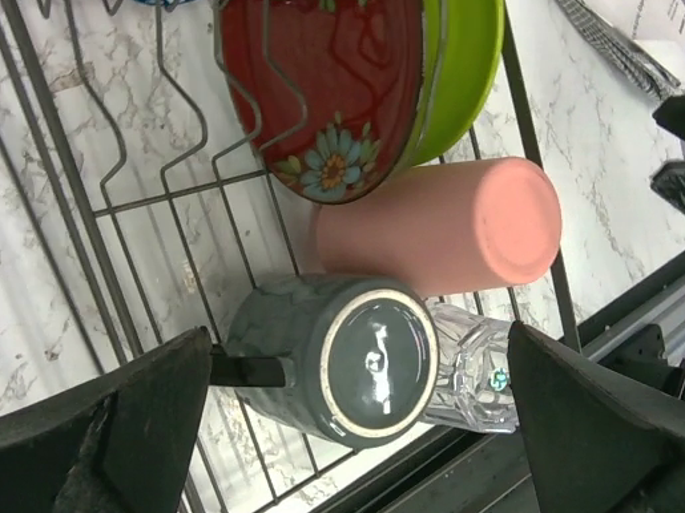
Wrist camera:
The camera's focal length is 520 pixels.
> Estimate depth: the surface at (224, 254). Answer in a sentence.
The depth is 32.3 centimetres.
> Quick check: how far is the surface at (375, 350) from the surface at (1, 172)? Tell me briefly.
~20.6 centimetres
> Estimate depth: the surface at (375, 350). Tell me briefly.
24.7 centimetres or so.
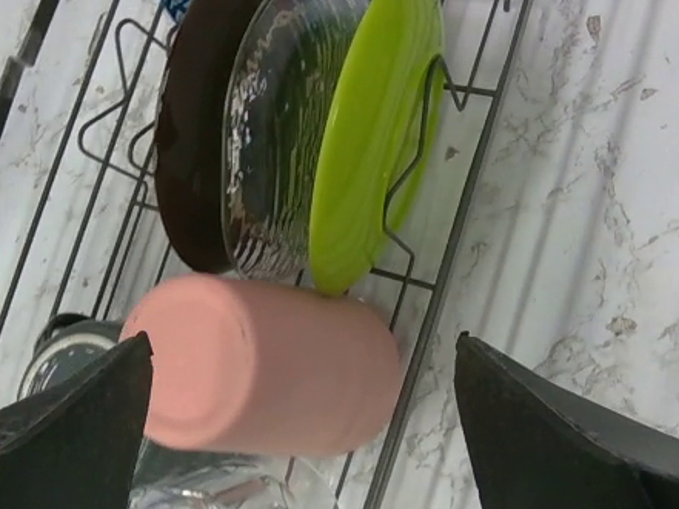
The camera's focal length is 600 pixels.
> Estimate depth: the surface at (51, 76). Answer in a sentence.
The depth is 46.9 centimetres.
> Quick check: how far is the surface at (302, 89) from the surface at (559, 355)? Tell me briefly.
~18.4 centimetres
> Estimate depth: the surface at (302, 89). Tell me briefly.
23.6 centimetres or so.
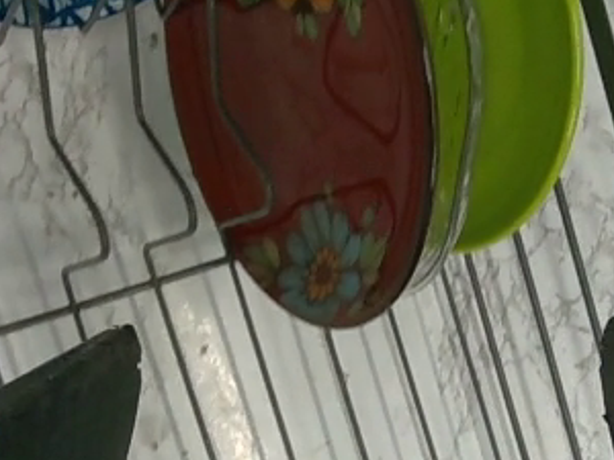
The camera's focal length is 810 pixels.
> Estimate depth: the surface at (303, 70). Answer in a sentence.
The depth is 25.8 centimetres.
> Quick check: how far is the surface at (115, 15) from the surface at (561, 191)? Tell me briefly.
~22.9 centimetres
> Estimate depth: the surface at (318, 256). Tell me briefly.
27.7 centimetres or so.
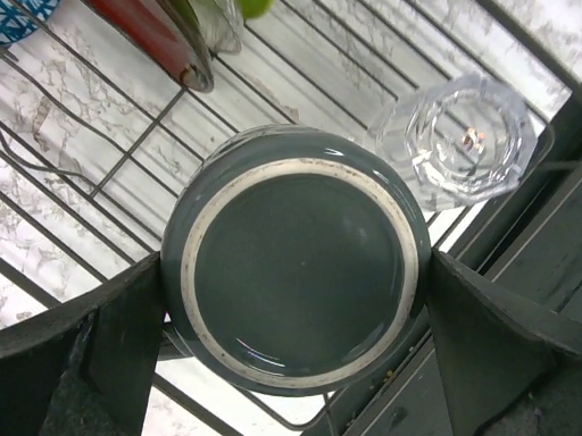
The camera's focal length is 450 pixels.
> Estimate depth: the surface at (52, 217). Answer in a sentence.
The depth is 32.8 centimetres.
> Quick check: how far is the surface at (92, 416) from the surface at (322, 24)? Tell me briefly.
~30.4 centimetres
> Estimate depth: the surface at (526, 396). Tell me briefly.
7.9 centimetres or so.
